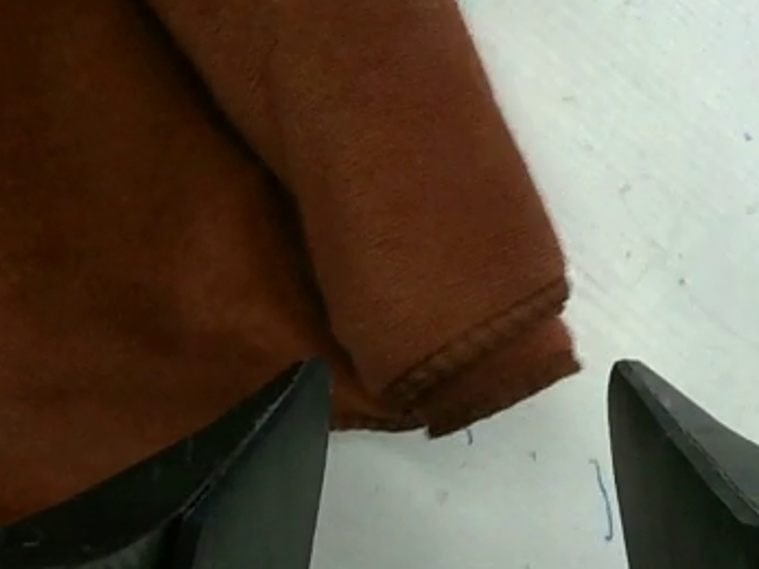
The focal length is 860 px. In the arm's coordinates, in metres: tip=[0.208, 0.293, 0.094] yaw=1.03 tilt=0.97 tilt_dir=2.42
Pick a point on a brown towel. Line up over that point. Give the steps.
Brown towel: at (114, 149)
Going straight down, the gripper lands at: (442, 376)
Offset right in the image ~ -0.067 m
Offset up in the image ~ 0.049 m
Image right, in the arm's axes = (cos(yaw), sin(yaw)) = (cos(1.03), sin(1.03)) = (0.515, 0.857)
Image up, in the arm's axes = (-sin(yaw), cos(yaw)) = (-0.857, 0.515)
Move = offset right * image right + offset up * image up = -0.067 * (0.515, 0.857) + 0.049 * (-0.857, 0.515) = (-0.076, -0.032) m
Target = tip + move = (0.208, 0.293) + (-0.076, -0.032) = (0.132, 0.261) m
Length of the move = sqrt((-0.076)**2 + (-0.032)**2) = 0.082 m
Lined up before moving (within 0.02 m)? 0.082 >= 0.02, so no
